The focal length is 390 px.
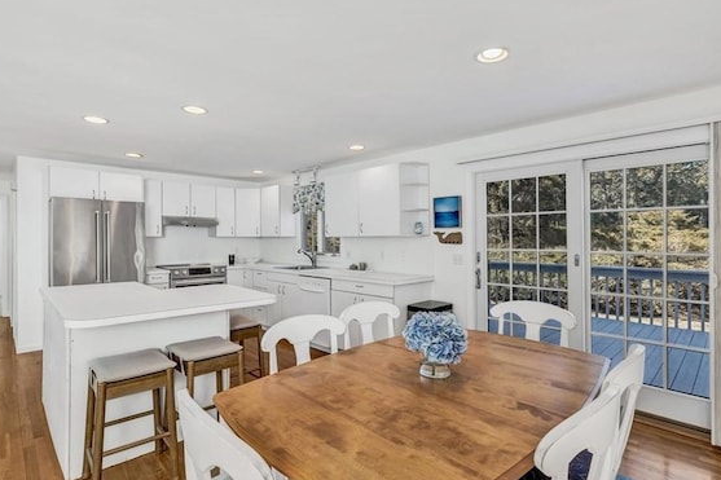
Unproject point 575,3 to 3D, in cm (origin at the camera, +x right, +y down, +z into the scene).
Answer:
(88, -98, 162)

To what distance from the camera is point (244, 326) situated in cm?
307

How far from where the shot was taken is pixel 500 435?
1.21 m

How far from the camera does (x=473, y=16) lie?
1704 mm

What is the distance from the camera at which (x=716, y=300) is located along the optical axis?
257cm

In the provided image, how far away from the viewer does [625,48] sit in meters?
2.02

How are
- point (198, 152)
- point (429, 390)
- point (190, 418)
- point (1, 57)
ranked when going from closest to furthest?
point (190, 418) < point (429, 390) < point (1, 57) < point (198, 152)

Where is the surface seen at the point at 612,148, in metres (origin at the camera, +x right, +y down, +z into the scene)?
(1.91, -0.70, 3.00)

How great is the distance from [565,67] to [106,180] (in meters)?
5.03

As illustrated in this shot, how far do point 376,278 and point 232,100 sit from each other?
7.70ft

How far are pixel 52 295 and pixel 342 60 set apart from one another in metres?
2.70

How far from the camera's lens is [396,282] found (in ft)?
13.2

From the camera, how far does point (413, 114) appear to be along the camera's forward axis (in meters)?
3.09

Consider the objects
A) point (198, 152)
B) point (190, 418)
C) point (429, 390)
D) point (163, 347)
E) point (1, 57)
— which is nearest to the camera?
point (190, 418)

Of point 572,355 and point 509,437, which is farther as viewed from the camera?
point 572,355

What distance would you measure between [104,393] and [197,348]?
1.77 ft

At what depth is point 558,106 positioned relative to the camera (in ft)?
9.60

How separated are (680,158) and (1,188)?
891 cm

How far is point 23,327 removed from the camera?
4.55 meters

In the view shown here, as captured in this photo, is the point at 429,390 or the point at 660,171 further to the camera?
the point at 660,171

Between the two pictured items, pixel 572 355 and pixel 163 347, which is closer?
pixel 572 355

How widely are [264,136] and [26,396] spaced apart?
10.1 feet

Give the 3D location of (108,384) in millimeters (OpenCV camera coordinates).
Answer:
(-1310, 752, 2004)
